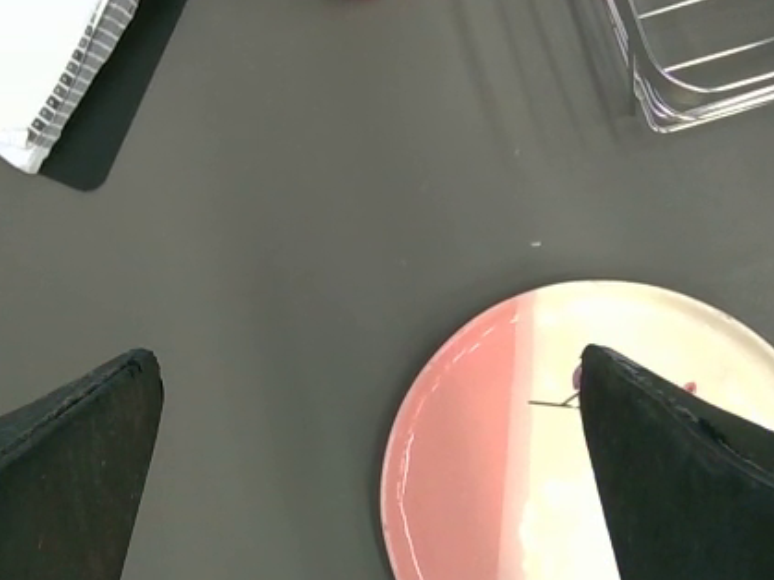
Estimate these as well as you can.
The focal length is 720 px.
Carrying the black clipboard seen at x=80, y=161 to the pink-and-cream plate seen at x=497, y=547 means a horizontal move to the right in the frame.
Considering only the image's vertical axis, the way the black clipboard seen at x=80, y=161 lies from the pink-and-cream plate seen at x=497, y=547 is up.
